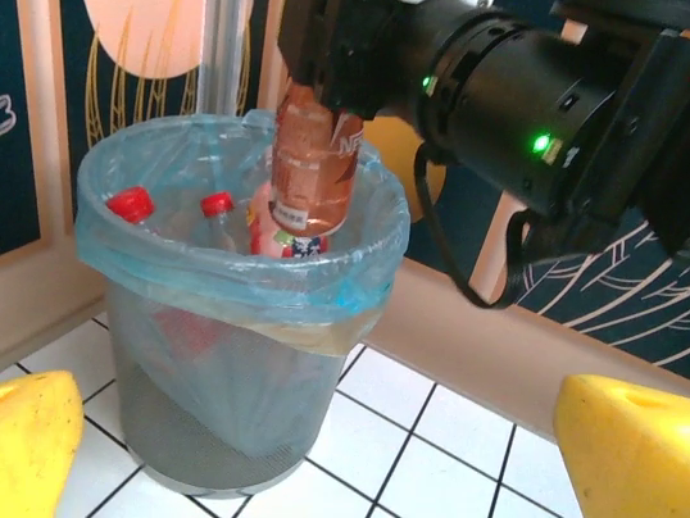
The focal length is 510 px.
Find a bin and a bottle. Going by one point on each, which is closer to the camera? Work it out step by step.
Bin: pixel (234, 344), depth: about 35.0 cm
Bottle: pixel (317, 142), depth: about 29.0 cm
Comparison: 29.0 < 35.0
Closer: bottle
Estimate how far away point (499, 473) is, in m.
0.535
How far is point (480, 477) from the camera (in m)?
0.527
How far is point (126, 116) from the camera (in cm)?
62.0
